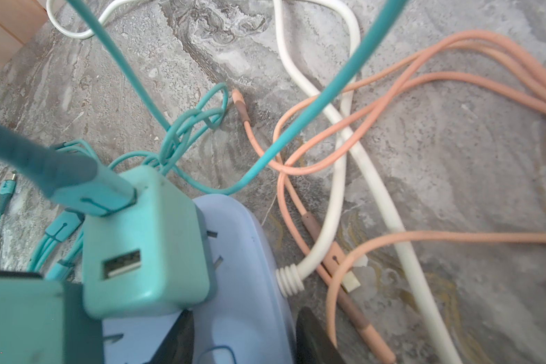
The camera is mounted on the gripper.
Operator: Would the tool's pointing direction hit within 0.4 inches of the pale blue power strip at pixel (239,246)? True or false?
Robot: False
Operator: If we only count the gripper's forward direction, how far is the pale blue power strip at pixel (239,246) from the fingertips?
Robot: Roughly 0.7 inches
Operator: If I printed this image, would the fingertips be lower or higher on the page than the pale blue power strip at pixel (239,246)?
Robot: Lower
